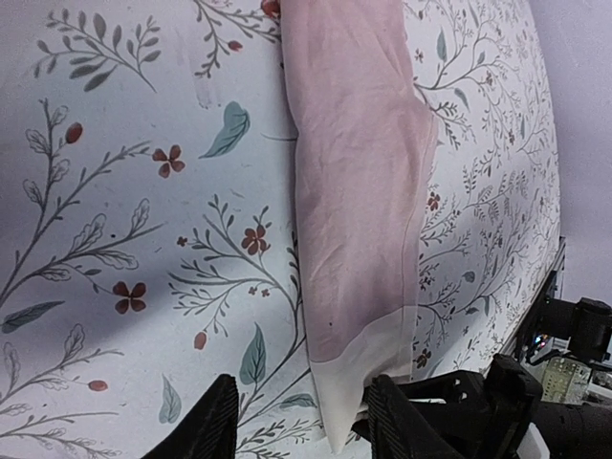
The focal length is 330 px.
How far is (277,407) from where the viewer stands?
0.156m

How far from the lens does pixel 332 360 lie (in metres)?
0.164

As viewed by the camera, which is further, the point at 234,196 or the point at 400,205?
the point at 400,205

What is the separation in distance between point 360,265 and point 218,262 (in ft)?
0.246

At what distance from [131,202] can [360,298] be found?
12.3cm

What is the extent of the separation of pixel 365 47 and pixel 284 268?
0.124 m

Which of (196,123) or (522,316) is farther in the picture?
(522,316)

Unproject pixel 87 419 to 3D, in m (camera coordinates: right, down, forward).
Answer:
(-0.092, 0.082, 0.100)

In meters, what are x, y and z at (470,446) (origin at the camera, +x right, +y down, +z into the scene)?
(0.096, 0.127, 0.140)

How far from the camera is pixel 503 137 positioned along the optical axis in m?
0.285

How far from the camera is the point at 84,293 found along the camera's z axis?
10.1 centimetres

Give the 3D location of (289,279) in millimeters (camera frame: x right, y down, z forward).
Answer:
(-7, 26, 152)

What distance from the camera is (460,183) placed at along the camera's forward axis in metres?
0.234

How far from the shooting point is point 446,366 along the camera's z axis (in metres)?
0.257

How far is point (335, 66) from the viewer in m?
0.147

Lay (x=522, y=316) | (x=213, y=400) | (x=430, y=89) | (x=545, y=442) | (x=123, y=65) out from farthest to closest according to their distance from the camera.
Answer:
(x=522, y=316), (x=430, y=89), (x=545, y=442), (x=123, y=65), (x=213, y=400)

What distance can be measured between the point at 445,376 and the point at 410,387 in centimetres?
2.6

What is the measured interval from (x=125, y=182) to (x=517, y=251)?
0.399 m

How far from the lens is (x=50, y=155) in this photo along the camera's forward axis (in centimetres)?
8.9

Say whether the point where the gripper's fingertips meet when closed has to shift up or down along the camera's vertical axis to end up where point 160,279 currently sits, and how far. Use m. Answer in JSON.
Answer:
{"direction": "up", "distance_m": 0.031}

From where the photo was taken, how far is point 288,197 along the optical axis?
0.148m

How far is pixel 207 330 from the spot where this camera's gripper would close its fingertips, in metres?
0.056

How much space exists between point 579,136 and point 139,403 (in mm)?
697

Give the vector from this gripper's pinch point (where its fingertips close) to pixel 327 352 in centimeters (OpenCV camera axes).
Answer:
(1.2, 1.5, 6.9)

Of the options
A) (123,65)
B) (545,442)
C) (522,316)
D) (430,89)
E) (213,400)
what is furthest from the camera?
(522,316)

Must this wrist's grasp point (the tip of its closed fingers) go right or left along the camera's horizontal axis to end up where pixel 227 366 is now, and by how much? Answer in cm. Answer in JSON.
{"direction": "left", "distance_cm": 3.5}

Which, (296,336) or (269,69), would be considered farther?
(296,336)
